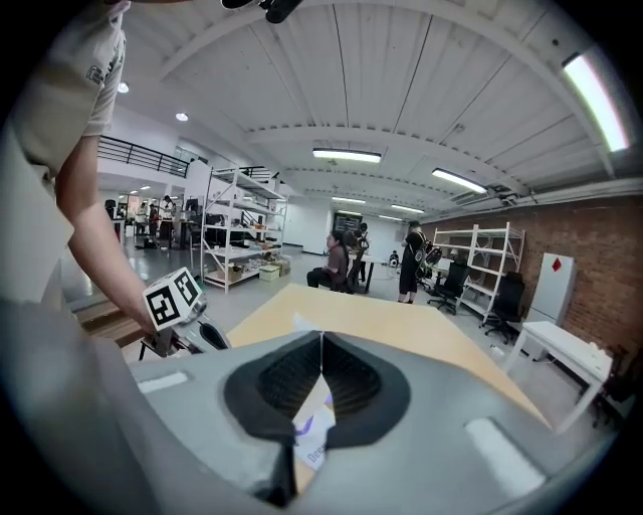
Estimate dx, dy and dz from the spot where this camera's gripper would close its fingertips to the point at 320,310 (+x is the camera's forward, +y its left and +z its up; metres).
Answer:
(0.617, -0.002, -0.208)

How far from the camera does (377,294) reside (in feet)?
11.23

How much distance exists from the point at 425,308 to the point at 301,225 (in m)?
5.18

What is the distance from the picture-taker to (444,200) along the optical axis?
3.74 m

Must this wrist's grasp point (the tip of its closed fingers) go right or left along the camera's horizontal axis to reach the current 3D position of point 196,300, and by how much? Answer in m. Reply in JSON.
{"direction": "left", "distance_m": 0.218}

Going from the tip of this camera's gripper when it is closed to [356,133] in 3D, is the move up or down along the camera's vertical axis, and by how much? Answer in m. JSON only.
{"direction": "up", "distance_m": 2.102}

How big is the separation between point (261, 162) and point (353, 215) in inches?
129.88

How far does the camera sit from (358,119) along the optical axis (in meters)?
1.82

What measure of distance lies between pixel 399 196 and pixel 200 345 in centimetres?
555.1

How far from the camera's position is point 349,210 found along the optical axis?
5097 mm

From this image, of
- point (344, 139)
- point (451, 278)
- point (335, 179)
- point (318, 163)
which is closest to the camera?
point (344, 139)

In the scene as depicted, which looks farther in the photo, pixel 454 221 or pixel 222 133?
pixel 454 221

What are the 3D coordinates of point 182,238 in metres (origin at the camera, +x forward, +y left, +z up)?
(3.383, 3.955, 0.520)

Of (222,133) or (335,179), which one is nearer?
(222,133)

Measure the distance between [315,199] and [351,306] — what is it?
16.548 ft

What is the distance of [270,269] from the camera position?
3278 mm

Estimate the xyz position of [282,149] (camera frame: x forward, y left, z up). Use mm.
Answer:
(3073, 920, 2541)

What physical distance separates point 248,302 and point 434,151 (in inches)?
153.50

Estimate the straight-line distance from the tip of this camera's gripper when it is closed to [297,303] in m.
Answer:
0.69

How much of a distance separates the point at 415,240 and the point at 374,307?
2.05 m

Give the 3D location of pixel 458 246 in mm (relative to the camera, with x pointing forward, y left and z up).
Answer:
(3389, -3824, 288)

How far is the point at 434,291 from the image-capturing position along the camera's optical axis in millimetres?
3696

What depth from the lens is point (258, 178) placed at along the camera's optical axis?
6.72 m

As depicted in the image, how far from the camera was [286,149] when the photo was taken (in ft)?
10.07

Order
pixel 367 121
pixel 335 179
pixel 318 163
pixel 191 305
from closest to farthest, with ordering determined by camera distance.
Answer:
pixel 191 305
pixel 367 121
pixel 318 163
pixel 335 179

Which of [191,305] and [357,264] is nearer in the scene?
[191,305]

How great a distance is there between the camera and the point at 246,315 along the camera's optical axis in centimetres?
184.1
